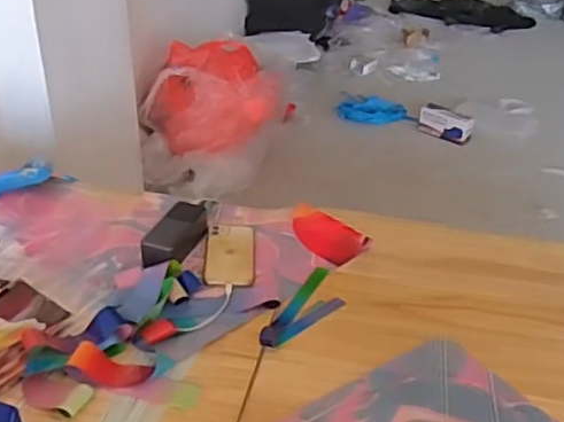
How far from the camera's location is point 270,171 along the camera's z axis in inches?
95.54

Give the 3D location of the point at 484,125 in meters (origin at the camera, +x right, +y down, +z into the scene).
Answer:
(0.767, -0.325, 2.477)

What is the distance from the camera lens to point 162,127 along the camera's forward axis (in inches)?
83.34

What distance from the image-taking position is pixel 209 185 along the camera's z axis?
2.153 metres

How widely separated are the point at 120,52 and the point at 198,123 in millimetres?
482

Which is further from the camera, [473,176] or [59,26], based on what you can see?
[473,176]

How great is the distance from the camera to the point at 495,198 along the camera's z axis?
219.7 centimetres

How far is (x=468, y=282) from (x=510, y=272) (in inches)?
3.07

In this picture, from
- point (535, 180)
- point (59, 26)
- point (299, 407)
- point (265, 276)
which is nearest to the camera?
point (299, 407)

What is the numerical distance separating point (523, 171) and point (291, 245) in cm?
149.3

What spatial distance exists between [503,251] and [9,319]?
753mm

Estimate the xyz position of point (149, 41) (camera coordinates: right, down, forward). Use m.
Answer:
(-0.398, -0.513, 2.049)

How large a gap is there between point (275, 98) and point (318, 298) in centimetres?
136.0

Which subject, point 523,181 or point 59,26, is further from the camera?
point 523,181

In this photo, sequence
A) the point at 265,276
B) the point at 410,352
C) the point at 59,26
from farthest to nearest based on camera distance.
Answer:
the point at 59,26, the point at 265,276, the point at 410,352

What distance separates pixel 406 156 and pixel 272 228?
1436 mm

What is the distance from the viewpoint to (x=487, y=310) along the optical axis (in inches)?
37.40

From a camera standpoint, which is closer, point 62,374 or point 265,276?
point 62,374

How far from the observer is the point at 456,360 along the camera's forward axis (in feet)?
2.856

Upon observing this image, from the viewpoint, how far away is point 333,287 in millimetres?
985

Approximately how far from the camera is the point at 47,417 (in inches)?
29.94

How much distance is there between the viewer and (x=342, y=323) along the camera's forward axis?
923 millimetres

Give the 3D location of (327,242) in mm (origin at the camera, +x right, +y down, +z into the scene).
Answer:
(75, 51, 1074)
